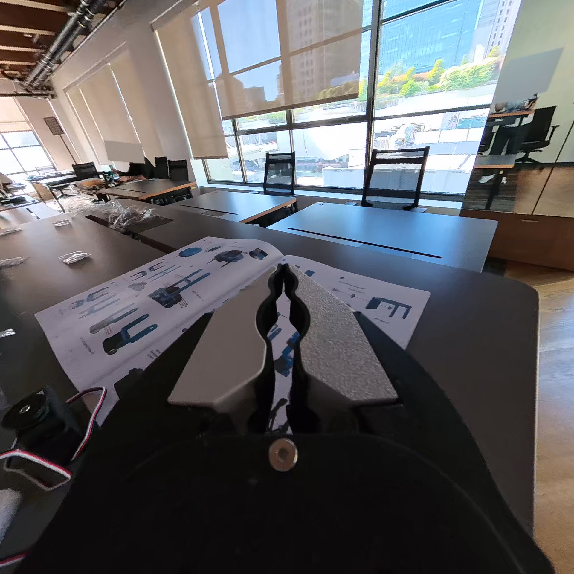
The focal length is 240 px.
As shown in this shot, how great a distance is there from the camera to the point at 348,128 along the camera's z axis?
10.143 ft

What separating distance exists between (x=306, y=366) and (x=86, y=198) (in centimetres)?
565.7

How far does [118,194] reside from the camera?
289.0 centimetres

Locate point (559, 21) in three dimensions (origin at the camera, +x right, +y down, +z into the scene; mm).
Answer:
(1633, -1590, 1445)

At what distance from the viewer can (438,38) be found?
2239 millimetres

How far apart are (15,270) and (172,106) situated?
5.448 meters

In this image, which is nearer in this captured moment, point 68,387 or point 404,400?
point 404,400

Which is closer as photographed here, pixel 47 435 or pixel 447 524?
pixel 447 524

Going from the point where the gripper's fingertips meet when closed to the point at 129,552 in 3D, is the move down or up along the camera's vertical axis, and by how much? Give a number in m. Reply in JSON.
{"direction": "down", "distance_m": 0.056}

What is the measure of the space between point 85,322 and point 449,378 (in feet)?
1.232

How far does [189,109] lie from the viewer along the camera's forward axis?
4.410 meters

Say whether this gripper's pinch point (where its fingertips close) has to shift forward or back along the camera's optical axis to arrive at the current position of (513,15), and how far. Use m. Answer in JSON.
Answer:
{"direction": "forward", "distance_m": 1.784}

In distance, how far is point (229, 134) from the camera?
14.185 feet

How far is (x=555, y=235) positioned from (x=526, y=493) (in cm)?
269.8

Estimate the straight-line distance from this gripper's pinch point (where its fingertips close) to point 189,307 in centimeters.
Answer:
17.8

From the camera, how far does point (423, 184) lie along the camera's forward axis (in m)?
2.883

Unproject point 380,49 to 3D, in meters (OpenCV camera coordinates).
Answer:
(0.973, -2.486, 2.517)

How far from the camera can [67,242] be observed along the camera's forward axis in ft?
1.873

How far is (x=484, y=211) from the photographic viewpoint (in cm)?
209.0

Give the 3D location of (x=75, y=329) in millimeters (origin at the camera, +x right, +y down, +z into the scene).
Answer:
(-240, 48, 273)

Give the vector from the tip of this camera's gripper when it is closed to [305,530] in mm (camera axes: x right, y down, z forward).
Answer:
(5, 54, -112)

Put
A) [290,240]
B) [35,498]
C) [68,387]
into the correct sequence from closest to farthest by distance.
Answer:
[35,498]
[68,387]
[290,240]

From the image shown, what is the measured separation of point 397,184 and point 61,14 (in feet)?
22.036

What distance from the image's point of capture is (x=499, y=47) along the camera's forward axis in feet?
6.739

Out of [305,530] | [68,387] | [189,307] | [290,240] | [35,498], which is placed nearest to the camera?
[305,530]

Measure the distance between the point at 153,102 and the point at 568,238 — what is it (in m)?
6.449

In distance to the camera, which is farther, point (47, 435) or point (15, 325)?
point (15, 325)
